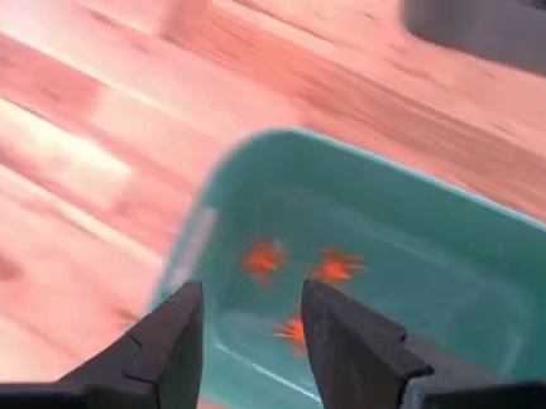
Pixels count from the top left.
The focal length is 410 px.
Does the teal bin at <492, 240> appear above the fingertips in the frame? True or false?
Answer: True
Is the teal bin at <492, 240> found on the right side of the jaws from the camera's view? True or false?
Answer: True
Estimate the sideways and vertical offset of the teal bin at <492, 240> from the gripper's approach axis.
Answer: 5.1 inches right, then 1.0 inches down
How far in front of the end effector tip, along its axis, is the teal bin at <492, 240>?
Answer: Around 3.9 inches
